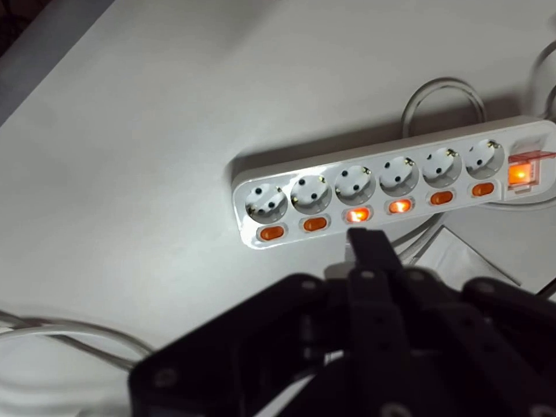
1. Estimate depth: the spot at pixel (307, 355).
0.123 metres
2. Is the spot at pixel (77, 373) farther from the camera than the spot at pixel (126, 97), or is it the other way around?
the spot at pixel (77, 373)
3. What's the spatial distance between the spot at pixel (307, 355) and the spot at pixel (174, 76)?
0.315 metres
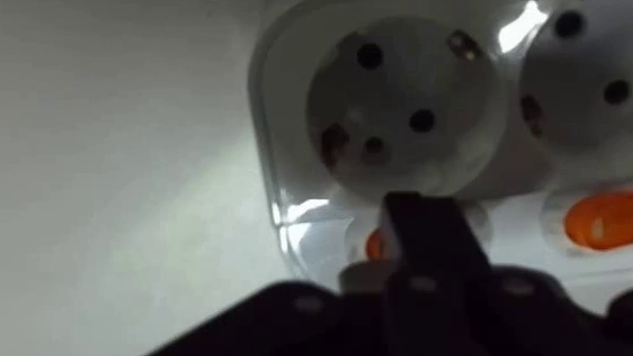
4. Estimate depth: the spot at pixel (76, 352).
0.228 metres
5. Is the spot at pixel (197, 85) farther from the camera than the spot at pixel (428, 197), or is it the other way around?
the spot at pixel (197, 85)
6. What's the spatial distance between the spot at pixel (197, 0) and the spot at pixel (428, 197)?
0.073 metres
